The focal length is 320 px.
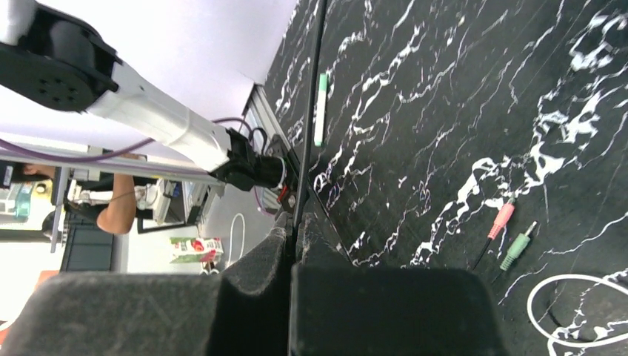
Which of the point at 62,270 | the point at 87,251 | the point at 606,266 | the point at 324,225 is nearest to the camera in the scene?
the point at 606,266

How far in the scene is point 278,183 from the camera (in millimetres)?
603

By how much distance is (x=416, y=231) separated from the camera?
0.355 metres

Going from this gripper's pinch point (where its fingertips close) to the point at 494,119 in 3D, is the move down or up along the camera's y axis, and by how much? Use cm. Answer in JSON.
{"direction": "up", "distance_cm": 7.6}

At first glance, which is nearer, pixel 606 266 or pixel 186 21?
pixel 606 266

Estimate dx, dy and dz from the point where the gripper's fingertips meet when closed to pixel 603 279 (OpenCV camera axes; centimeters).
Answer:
(20.8, 5.1, 7.1)

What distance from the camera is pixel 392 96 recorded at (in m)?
0.413

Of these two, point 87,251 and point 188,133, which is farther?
point 87,251

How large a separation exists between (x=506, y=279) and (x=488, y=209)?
6.2cm

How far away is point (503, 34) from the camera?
0.992 feet

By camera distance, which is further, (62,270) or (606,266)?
(62,270)

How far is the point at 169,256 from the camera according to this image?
0.800 meters

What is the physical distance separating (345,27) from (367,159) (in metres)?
0.240

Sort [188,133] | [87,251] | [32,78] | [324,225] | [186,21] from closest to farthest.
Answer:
[32,78] → [188,133] → [324,225] → [186,21] → [87,251]

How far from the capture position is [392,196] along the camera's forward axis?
39.2 cm

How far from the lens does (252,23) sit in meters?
0.710

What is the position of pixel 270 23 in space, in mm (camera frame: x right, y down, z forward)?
(-100, -357, 724)

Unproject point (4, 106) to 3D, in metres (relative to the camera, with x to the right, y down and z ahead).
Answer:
(-0.635, -0.153, 0.650)

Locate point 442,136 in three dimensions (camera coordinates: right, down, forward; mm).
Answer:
(137, -48, 344)

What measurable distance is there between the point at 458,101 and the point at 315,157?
0.869 feet

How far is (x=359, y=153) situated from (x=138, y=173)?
1.991ft

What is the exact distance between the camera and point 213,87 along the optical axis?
77.6 centimetres

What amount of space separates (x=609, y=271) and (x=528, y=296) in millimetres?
58

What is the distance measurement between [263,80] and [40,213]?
2.722 metres

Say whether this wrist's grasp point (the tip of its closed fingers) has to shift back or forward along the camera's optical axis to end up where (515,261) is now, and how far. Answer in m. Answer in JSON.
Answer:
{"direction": "forward", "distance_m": 0.119}

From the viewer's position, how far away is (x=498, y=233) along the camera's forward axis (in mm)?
283

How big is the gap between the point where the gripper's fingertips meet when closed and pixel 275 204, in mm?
500
